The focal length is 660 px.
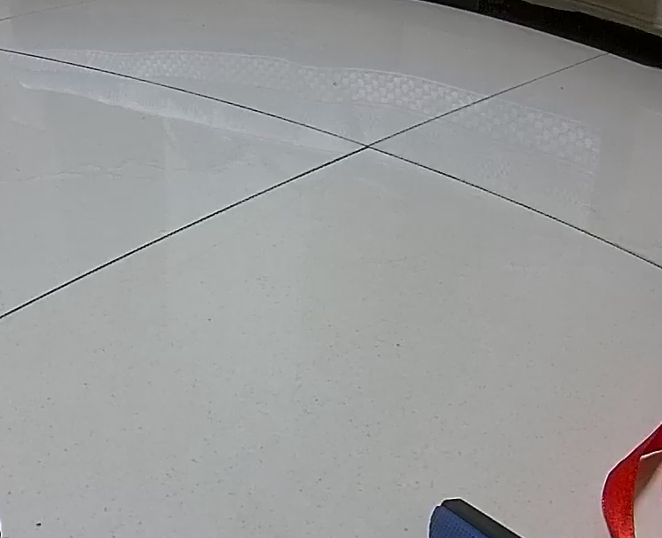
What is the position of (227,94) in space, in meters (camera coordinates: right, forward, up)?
(-0.069, 0.449, 0.122)

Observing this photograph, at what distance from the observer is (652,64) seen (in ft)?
2.671

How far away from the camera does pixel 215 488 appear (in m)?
0.158

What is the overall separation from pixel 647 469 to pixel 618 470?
0.63 inches

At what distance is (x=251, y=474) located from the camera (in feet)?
0.538

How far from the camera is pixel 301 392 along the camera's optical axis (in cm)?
19.4

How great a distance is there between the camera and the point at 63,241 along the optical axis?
0.259m

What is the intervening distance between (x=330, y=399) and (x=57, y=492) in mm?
82

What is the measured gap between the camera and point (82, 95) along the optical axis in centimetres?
43.6

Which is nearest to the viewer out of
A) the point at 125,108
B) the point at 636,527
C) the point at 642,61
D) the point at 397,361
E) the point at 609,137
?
the point at 636,527

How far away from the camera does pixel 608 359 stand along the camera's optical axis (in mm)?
225

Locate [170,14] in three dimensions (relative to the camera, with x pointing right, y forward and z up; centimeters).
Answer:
(-16.9, 69.8, 29.0)

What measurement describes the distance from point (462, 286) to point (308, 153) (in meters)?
0.145

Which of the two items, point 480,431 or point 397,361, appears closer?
point 480,431

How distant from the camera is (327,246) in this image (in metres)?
0.273

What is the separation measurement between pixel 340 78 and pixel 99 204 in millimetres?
273

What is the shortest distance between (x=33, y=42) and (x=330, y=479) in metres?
0.580

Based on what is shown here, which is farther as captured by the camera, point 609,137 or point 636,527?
point 609,137

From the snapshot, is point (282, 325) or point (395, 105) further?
point (395, 105)

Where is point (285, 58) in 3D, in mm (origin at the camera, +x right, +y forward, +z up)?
(-35, 552, 181)

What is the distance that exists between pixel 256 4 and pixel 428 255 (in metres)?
0.609

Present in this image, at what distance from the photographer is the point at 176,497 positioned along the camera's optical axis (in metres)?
0.154

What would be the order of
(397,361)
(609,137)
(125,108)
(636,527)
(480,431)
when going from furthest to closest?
(609,137) → (125,108) → (397,361) → (480,431) → (636,527)
